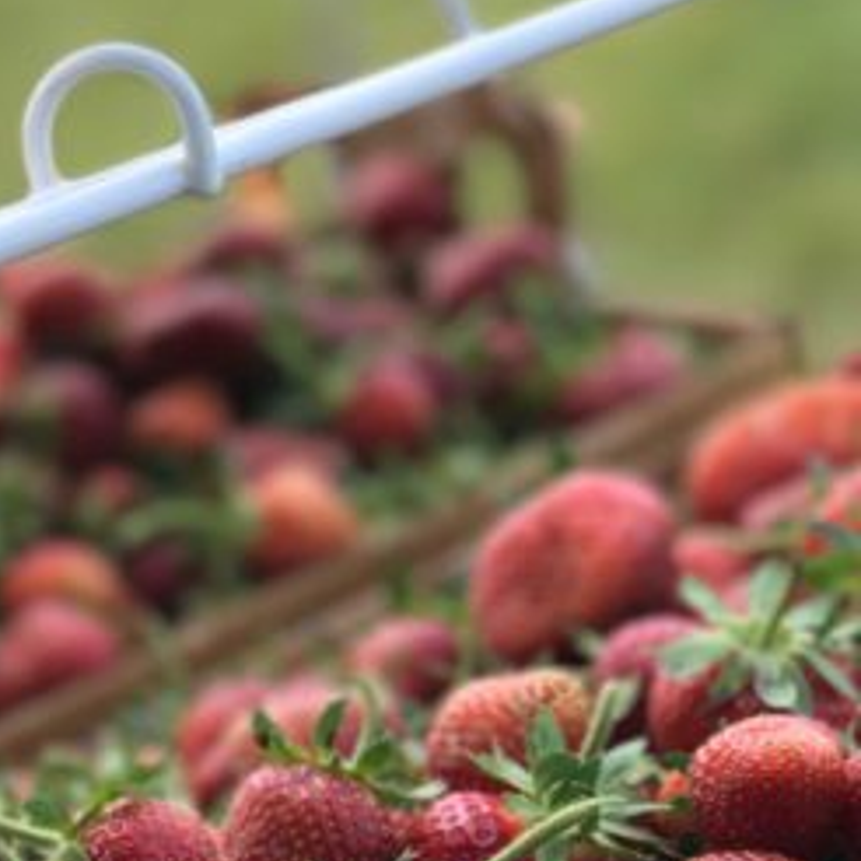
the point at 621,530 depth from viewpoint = 0.89 metres
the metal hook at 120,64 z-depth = 0.70 metres
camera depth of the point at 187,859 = 0.75 metres
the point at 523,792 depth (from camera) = 0.75 metres
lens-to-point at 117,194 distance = 0.69 metres
